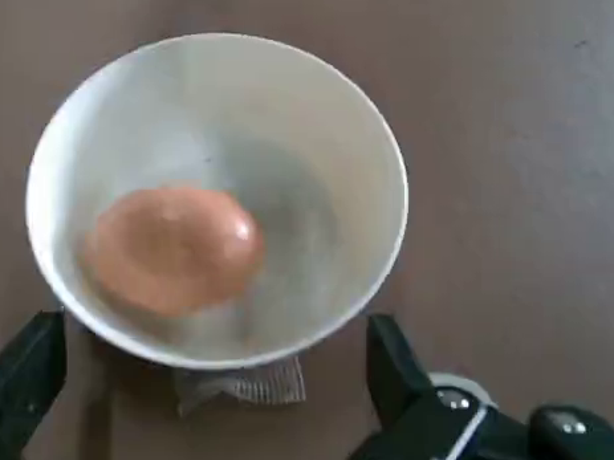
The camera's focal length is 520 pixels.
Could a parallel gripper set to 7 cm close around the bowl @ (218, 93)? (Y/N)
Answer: N.
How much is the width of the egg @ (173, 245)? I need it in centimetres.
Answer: 4
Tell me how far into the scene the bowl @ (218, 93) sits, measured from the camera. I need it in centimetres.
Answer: 19
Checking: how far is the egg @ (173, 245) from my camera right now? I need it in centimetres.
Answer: 16
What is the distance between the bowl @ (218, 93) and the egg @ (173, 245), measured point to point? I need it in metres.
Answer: 0.06
